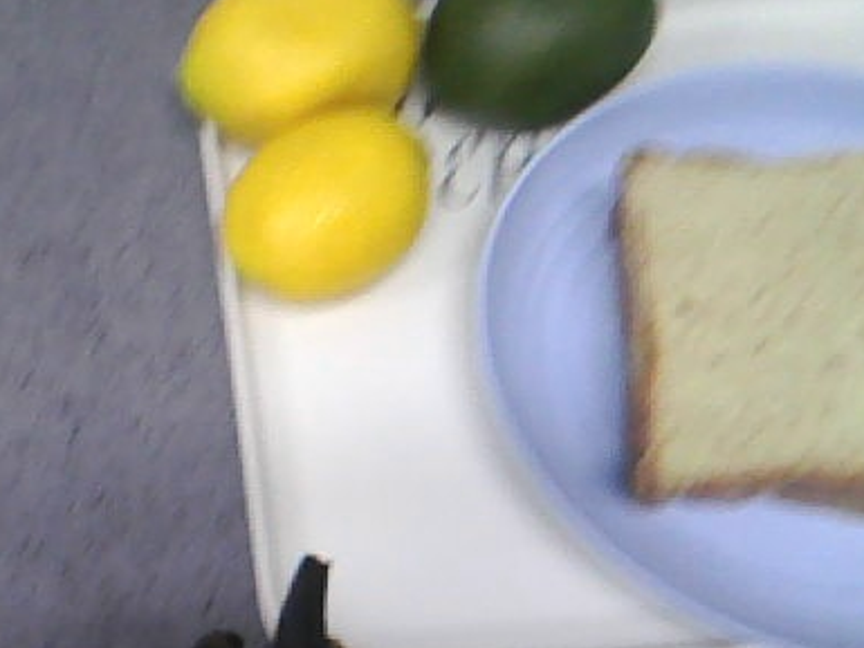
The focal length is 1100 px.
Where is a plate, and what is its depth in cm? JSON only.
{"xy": [835, 593], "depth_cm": 34.6}
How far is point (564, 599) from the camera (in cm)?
35.0
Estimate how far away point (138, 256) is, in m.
0.402
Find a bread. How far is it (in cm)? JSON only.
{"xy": [811, 301], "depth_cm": 32.1}
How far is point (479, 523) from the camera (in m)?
0.360
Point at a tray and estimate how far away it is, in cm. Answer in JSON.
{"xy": [382, 469], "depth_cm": 36.8}
